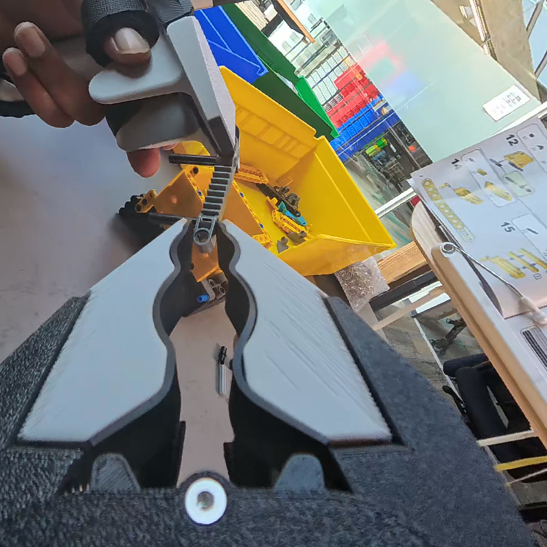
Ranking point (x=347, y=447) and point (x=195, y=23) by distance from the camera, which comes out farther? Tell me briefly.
The farther one is point (x=195, y=23).
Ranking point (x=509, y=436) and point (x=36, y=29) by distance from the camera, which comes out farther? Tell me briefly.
The farther one is point (x=509, y=436).
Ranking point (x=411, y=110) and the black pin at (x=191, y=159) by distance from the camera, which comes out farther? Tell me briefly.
The farther one is point (x=411, y=110).
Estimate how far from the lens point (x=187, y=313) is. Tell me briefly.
Maybe 0.285 metres.
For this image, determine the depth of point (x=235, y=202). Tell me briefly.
Depth: 0.319 metres.
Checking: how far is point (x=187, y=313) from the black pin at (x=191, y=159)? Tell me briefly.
My estimate is 0.152 metres.
